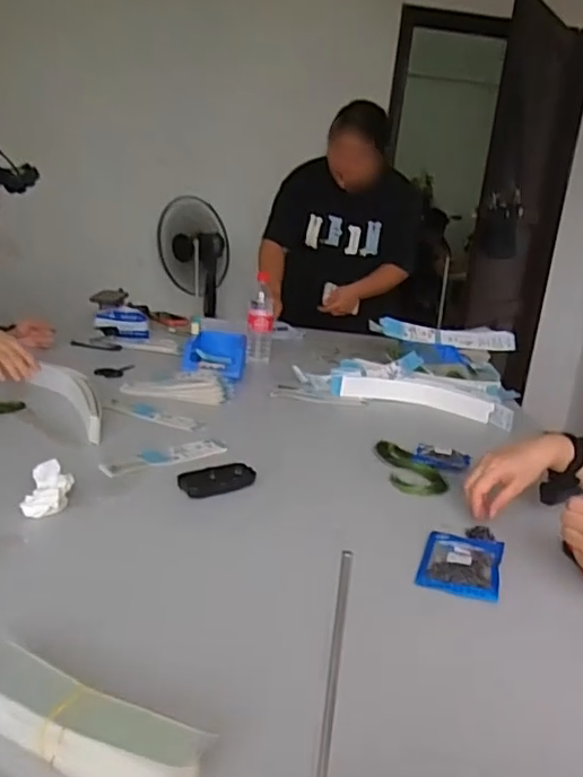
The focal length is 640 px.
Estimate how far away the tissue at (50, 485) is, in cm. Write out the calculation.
Edges: (56, 459), (33, 518)
Real size ≈ 8.0 cm
Size in pixels = √((56 - 33)² + (518 - 459)²) = 63 px
Depth = focal length × real size / size in pixels = 640 × 8.0 / 63 = 81.3 cm
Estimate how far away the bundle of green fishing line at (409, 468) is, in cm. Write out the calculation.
Edges: (374, 445), (445, 492)
Real size ≈ 14.4 cm
Size in pixels = √((445 - 374)² + (492 - 445)²) = 85 px
Depth = focal length × real size / size in pixels = 640 × 14.4 / 85 = 108.4 cm
